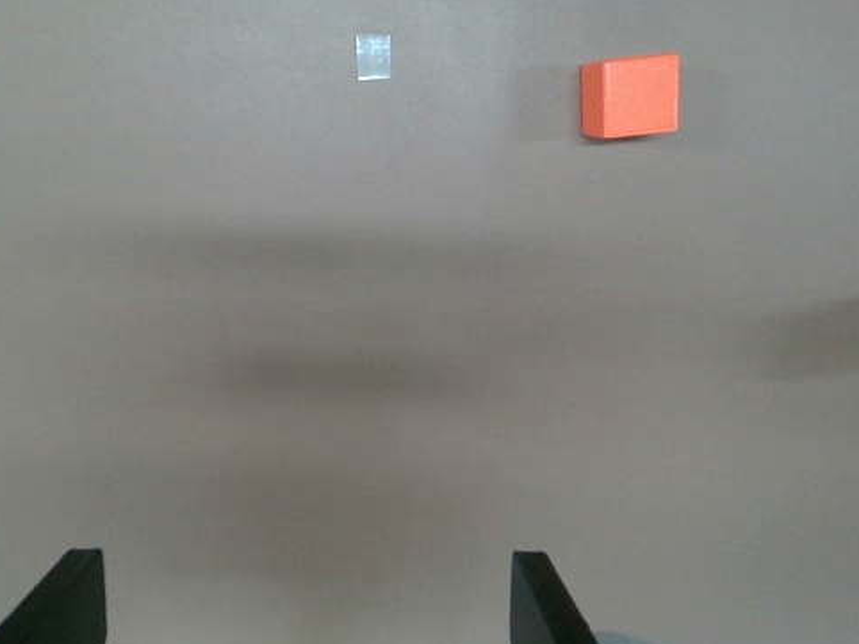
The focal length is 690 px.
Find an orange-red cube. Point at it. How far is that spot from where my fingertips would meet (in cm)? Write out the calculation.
Where the fingertips would meet: pixel (309, 567), depth ≈ 16.4 cm
Orange-red cube: pixel (629, 93), depth ≈ 45.0 cm
Forward = object depth - fingertip depth = 45.0 - 16.4 = 28.6 cm
Right of the fingertips ≈ 19.2 cm
Down from the fingertips ≈ -20.1 cm
Straight-line distance = √(forward² + right² + down²) = √(28.6² + 19.2² + (-20.1)²) = 39.9 cm
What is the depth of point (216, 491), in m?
0.58
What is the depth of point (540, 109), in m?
0.50
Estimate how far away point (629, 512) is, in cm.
58.1
